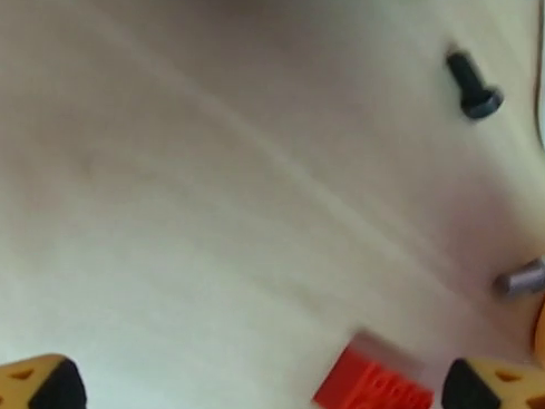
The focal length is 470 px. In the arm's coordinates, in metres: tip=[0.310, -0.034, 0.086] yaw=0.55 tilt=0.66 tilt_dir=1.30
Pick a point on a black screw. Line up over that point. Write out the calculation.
Black screw: pixel (475, 85)
Spot straight below the gripper: (155, 286)
Error right in the picture ≈ 0.154 m
Error up in the picture ≈ 0.079 m
Picture right, in the arm's axes = (cos(yaw), sin(yaw)) = (cos(0.55), sin(0.55)) = (0.853, 0.523)
Picture up, in the arm's axes = (-sin(yaw), cos(yaw)) = (-0.523, 0.853)
Move = error right * picture right + error up * picture up = 0.154 * (0.853, 0.523) + 0.079 * (-0.523, 0.853) = (0.090, 0.148) m
Target = tip + move = (0.310, -0.034) + (0.090, 0.148) = (0.400, 0.114) m
Length of the move = sqrt(0.090^2 + 0.148^2) = 0.173 m
Lined up to begin with (within 0.02 m)? 0.173 >= 0.02, so no
